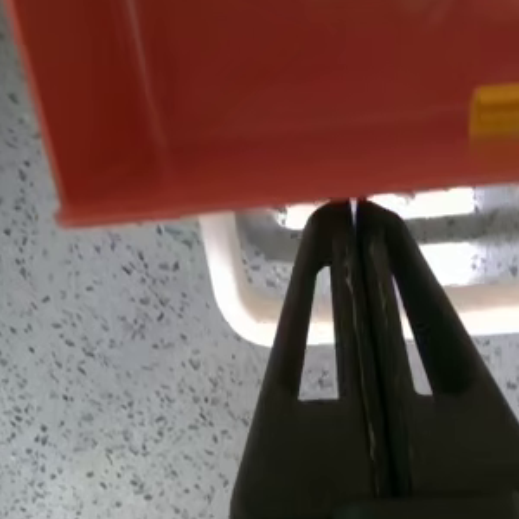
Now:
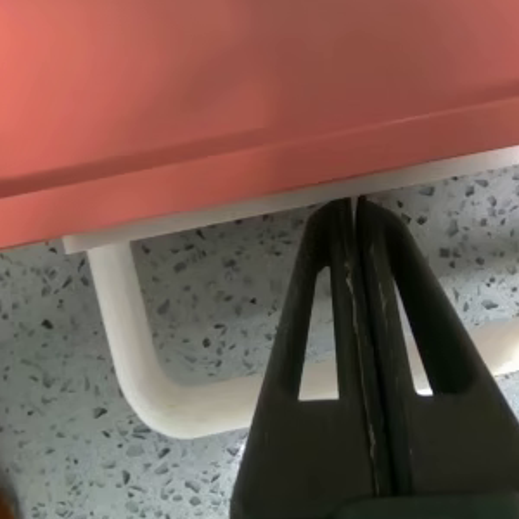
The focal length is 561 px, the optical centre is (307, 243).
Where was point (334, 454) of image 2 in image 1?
on the gripper
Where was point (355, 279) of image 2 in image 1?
on the gripper
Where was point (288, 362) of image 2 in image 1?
on the gripper
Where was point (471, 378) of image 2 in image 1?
on the gripper
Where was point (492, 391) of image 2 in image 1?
on the gripper
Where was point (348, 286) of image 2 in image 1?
on the gripper
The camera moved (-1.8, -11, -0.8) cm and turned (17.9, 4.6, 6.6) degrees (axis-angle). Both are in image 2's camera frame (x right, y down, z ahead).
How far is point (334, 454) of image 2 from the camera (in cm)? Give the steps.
In image 1: it moves with the camera, so can't triangulate
Estimated depth ~ 7.0 cm
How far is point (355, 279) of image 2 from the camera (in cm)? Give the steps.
In image 1: it moves with the camera, so can't triangulate
Estimated depth ~ 9.9 cm
